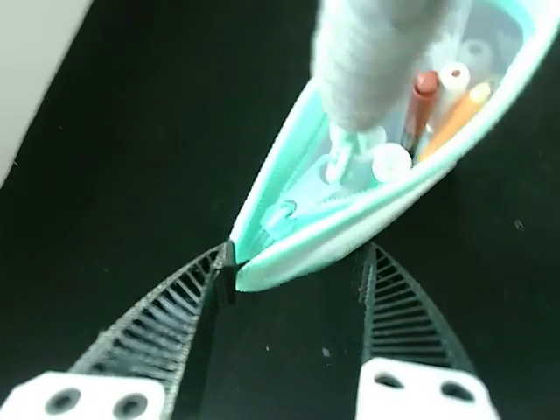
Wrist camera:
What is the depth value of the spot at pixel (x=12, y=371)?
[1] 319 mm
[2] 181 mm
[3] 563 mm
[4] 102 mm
[1]

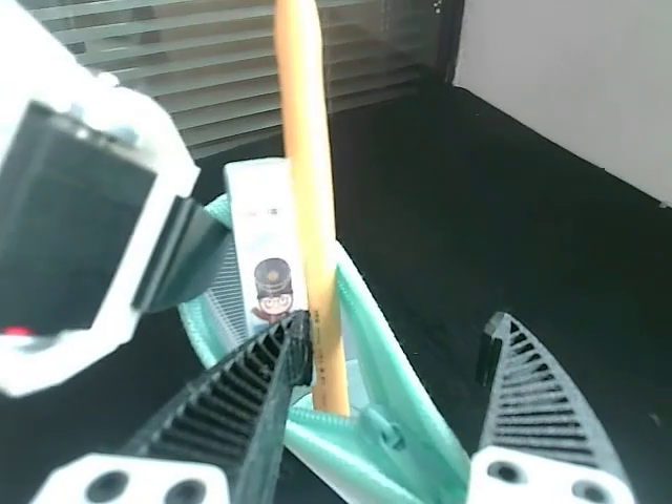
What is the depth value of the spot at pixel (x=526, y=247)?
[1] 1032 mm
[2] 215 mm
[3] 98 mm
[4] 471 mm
[4]

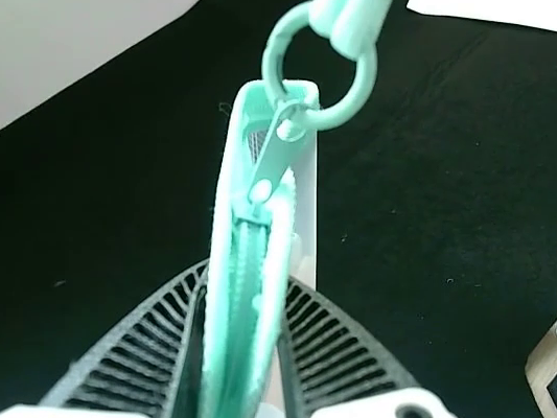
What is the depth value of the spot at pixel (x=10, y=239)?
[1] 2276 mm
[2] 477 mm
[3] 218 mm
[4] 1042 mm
[2]

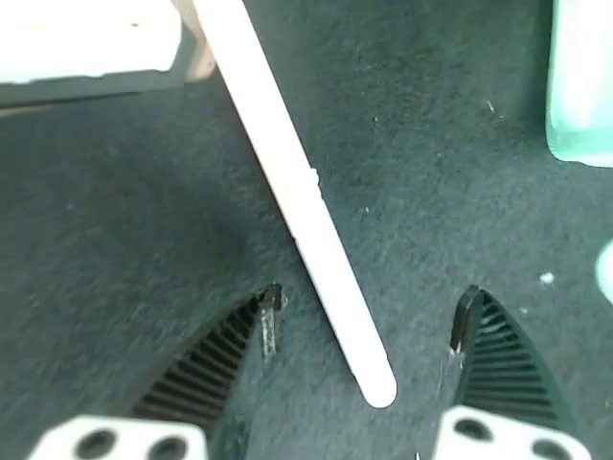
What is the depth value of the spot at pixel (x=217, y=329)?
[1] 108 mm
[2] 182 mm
[1]

